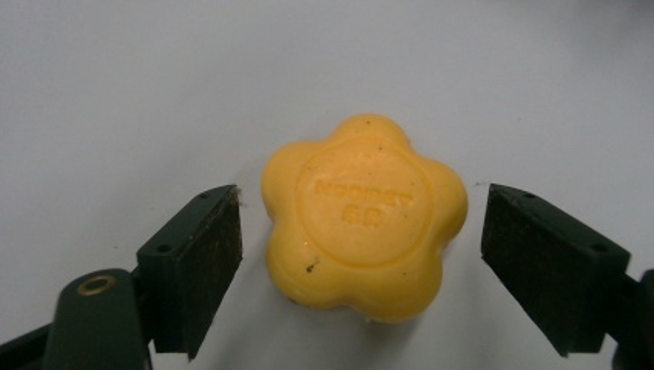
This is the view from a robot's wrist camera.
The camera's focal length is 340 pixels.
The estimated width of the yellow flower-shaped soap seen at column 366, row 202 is 5.8 centimeters.
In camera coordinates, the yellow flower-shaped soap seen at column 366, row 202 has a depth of 9.5 centimeters.
